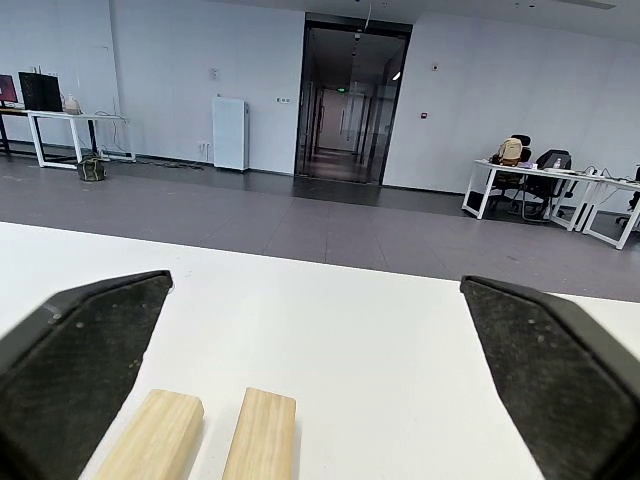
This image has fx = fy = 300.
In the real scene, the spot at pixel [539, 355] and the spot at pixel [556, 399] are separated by 0.3 in, point to point.
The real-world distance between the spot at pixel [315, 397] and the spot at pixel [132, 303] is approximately 7.3 in.
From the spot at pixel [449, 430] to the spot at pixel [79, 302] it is 9.5 in.
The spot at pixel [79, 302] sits 2.5 in from the camera.
